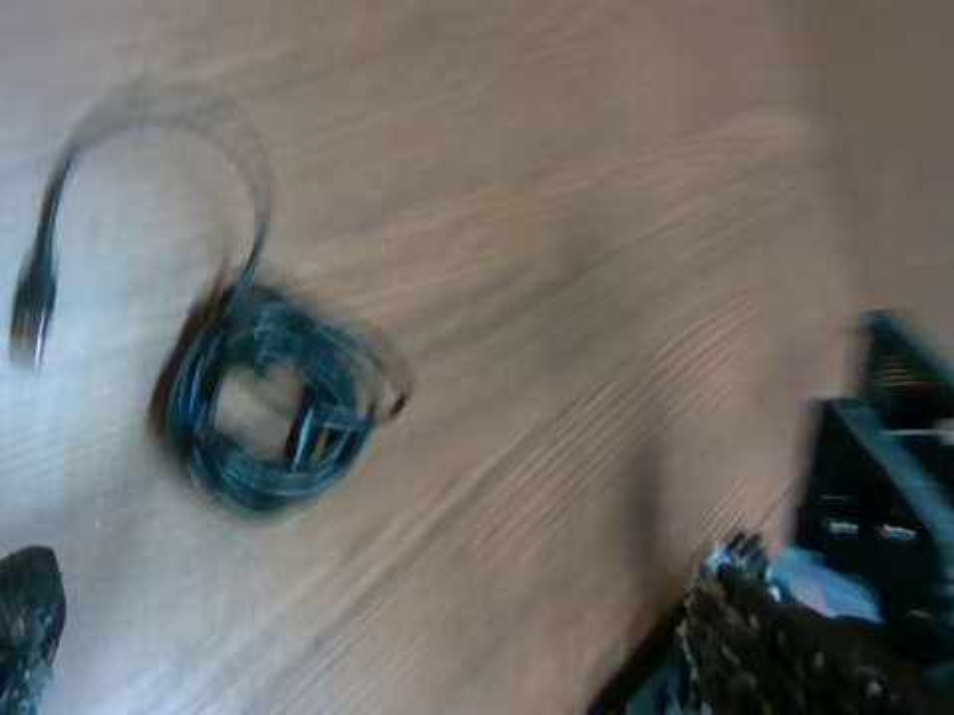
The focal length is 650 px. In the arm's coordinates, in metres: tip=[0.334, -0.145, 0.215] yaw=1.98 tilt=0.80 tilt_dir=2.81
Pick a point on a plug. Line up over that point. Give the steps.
Plug: pixel (34, 294)
Spot straight below the gripper: (80, 473)
Offset right in the picture ~ -0.023 m
Offset up in the picture ~ 0.078 m
Picture right, in the arm's axes = (cos(yaw), sin(yaw)) = (cos(1.98), sin(1.98)) = (-0.398, 0.917)
Picture up, in the arm's axes = (-sin(yaw), cos(yaw)) = (-0.917, -0.398)
Move = offset right * picture right + offset up * picture up = -0.023 * (-0.398, 0.917) + 0.078 * (-0.917, -0.398) = (-0.062, -0.052) m
Target = tip + move = (0.334, -0.145) + (-0.062, -0.052) = (0.272, -0.197) m
Length of the move = sqrt((-0.062)**2 + (-0.052)**2) = 0.081 m
Lined up to begin with (within 0.02 m)? 0.081 >= 0.02, so no
